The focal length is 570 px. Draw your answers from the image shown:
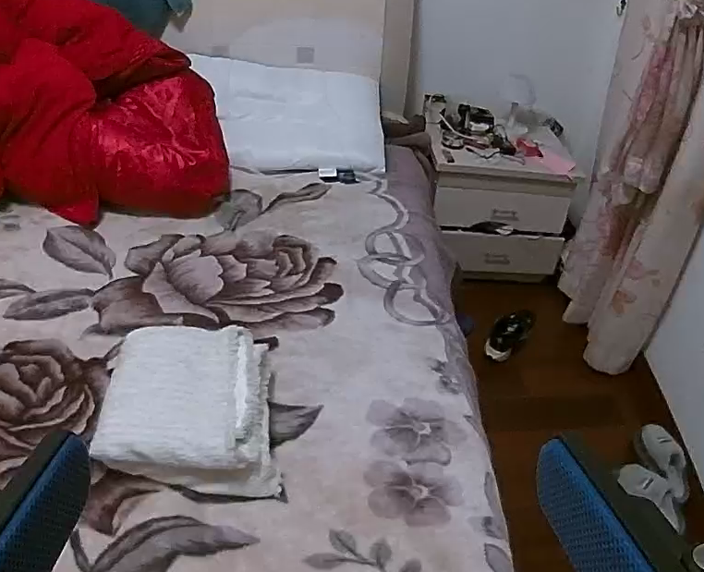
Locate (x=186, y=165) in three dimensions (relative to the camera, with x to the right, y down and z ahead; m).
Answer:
(-0.379, -0.276, 1.254)

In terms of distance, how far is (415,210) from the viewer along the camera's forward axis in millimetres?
1441

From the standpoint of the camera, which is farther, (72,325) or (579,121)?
(579,121)

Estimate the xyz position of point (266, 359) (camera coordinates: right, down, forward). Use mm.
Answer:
(-149, 130, 987)

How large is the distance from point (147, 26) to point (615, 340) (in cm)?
166.5

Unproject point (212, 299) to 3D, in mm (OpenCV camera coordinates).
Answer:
(-272, 28, 1098)

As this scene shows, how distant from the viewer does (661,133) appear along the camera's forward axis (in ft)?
4.018

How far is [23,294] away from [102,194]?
0.326 meters

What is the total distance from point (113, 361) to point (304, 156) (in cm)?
79.9

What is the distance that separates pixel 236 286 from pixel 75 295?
0.339 m

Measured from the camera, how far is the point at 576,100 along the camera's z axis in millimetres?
1870

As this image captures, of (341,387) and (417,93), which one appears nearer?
(341,387)

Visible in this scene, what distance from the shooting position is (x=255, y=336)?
3.384 ft

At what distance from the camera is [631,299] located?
4.846 ft

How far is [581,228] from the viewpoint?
69.33 inches

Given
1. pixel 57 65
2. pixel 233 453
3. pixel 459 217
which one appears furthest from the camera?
pixel 459 217

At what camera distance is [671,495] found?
123.2cm

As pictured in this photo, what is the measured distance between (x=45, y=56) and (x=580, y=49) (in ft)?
5.489

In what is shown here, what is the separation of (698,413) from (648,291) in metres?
0.370

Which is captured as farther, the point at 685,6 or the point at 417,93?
the point at 417,93

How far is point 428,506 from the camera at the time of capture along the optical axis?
79.1 centimetres

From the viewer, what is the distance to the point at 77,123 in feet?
3.873

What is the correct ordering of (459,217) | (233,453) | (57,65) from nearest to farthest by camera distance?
(233,453) → (57,65) → (459,217)
